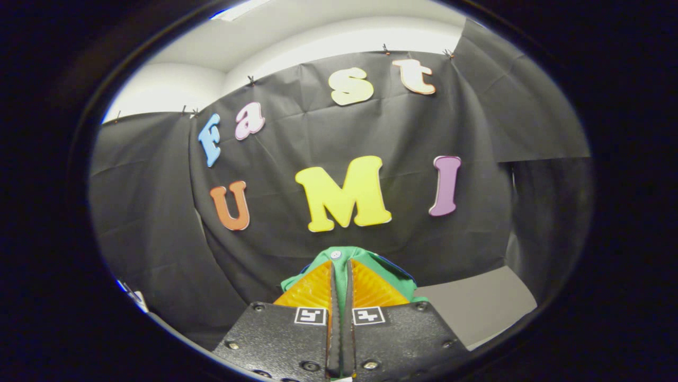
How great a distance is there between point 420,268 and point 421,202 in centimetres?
40.6

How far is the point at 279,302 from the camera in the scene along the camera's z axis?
0.073 metres

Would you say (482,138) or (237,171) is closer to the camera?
(482,138)

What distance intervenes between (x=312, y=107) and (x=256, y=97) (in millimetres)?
369

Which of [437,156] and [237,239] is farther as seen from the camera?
[237,239]

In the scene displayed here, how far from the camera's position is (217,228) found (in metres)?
0.833

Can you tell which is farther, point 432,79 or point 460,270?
point 460,270

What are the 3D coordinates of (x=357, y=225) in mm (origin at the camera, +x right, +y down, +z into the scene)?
(60, 156, 714)

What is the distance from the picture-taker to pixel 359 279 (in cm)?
10.6

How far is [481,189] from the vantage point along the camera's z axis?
590 mm

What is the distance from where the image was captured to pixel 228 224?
827mm

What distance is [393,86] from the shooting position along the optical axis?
0.597m

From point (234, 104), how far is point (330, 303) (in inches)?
43.80

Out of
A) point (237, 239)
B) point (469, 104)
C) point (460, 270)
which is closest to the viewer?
point (469, 104)

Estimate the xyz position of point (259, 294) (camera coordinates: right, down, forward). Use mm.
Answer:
(-600, 826, 894)

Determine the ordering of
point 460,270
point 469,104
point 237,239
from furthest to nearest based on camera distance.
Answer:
point 237,239, point 460,270, point 469,104

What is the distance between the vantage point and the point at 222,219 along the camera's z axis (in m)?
0.831

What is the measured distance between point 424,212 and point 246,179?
33.87 inches

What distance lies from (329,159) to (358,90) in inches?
15.37

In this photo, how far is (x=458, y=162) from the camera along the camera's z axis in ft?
2.006

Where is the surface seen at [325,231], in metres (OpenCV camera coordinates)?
(-0.081, 0.195, 0.739)

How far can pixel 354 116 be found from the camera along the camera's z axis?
646mm

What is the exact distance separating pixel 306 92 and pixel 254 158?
44.0 centimetres
